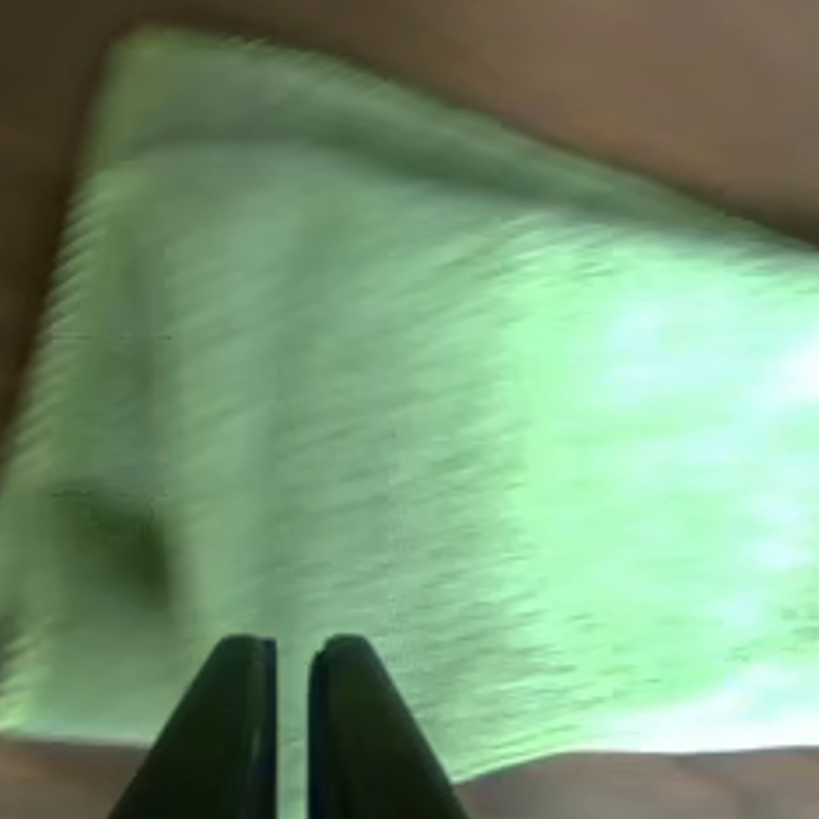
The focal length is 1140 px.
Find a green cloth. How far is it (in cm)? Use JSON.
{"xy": [715, 491], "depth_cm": 23.4}
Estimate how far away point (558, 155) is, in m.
0.206
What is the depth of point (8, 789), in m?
0.171
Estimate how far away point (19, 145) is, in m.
0.157
